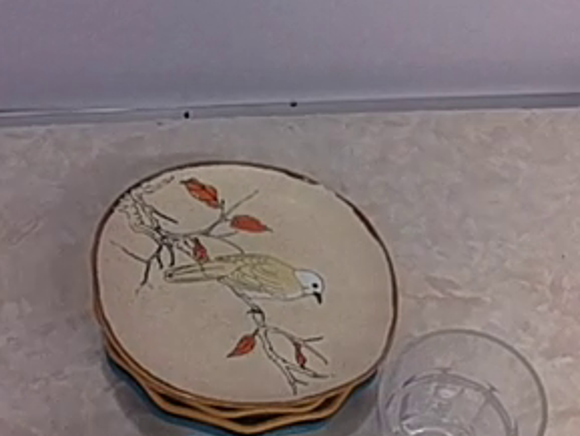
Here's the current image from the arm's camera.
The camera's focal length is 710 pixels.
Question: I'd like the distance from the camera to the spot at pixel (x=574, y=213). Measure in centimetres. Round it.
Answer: It's about 60 cm away.

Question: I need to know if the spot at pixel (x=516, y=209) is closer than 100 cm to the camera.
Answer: yes

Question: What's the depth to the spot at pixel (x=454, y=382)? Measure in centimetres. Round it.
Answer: Its depth is about 38 cm.

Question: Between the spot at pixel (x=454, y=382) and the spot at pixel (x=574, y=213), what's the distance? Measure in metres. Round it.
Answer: My estimate is 0.30 m.

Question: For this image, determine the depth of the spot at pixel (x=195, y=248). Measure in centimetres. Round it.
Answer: Its depth is about 47 cm.

